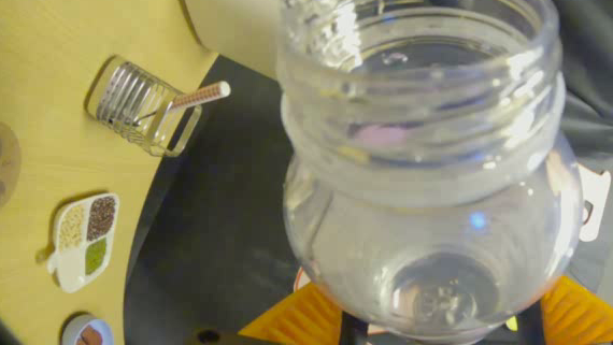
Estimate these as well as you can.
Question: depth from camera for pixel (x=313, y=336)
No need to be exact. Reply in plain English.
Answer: Pixel (x=313, y=336) lies at roughly 4 inches from the camera.

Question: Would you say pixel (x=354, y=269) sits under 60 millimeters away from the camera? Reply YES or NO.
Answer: NO.

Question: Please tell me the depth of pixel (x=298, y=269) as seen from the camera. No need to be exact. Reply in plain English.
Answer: Pixel (x=298, y=269) appears at a camera distance of 30 inches.

